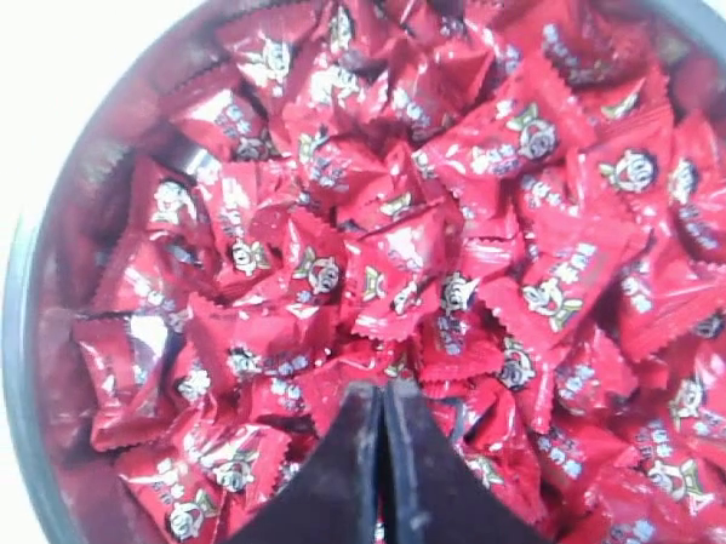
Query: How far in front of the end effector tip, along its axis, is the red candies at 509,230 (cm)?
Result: 6.3cm from the fingertips.
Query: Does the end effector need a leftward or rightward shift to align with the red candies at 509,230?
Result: The red candies at 509,230? right.
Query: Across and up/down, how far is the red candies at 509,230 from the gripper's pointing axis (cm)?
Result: The gripper should go 3.7cm right and 2.1cm up.
